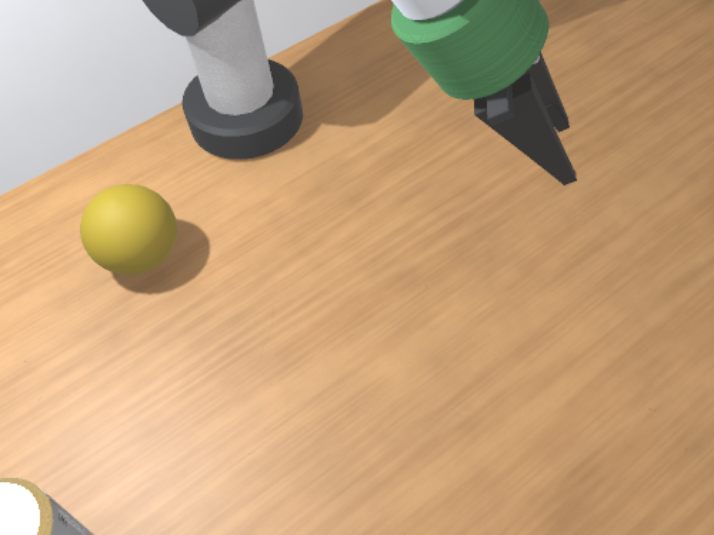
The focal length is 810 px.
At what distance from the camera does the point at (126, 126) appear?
31.5 in.
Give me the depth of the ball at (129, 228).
22.7 in.
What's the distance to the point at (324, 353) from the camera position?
22.5 in.
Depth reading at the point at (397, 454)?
20.6 in.
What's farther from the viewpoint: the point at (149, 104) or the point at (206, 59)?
The point at (149, 104).
